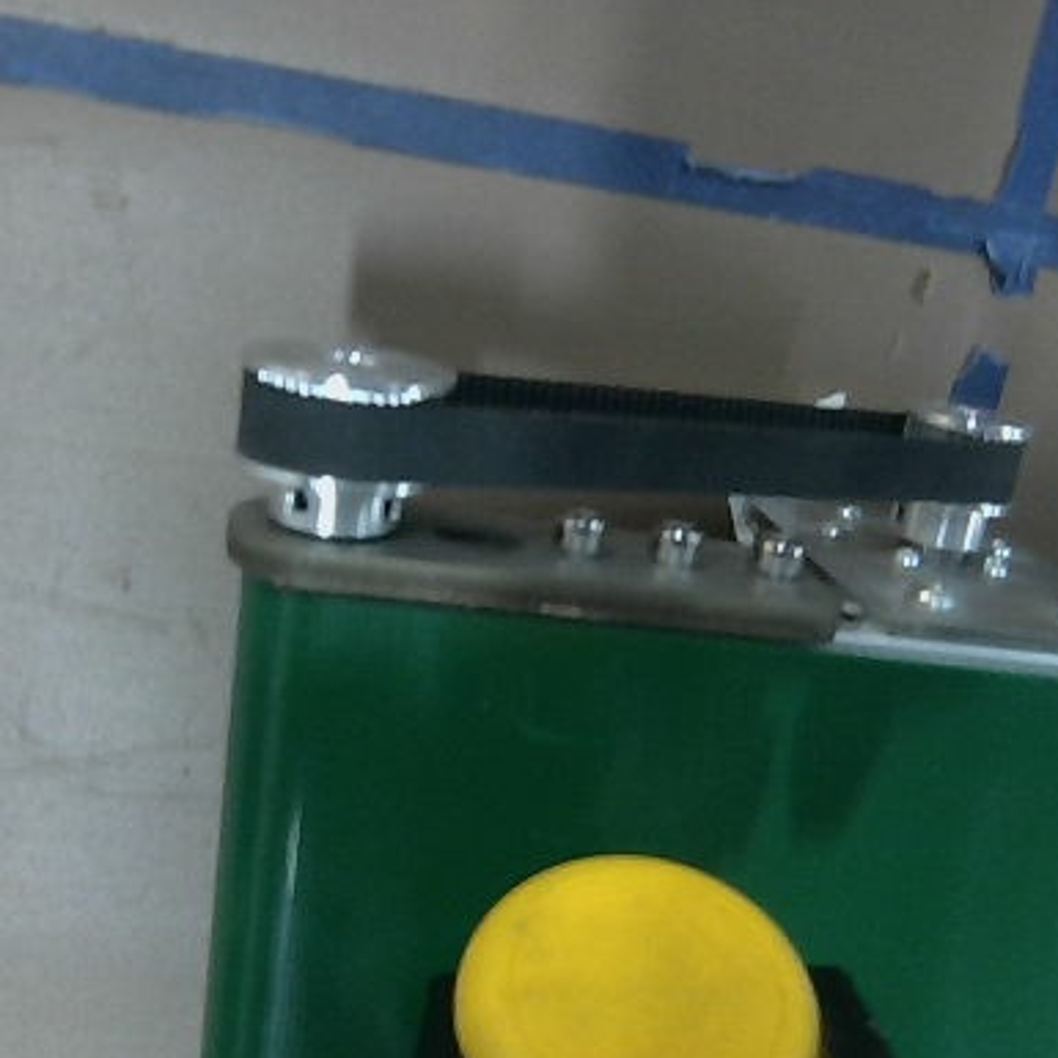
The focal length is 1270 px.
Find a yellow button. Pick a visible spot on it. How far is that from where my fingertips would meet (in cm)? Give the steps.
Where the fingertips would meet: pixel (634, 1047), depth ≈ 16.0 cm
Yellow button: pixel (633, 1004), depth ≈ 13.7 cm
Forward = object depth − fingertip depth = 13.7 − 16.0 = -2.3 cm
Right of the fingertips ≈ -0.2 cm
Down from the fingertips ≈ -1.3 cm
Distance = √(forward² + right² + down²) = √((-2.3)² + (-0.2)² + (-1.3)²) = 2.6 cm
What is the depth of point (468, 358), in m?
0.225
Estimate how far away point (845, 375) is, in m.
0.235
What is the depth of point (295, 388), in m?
0.155
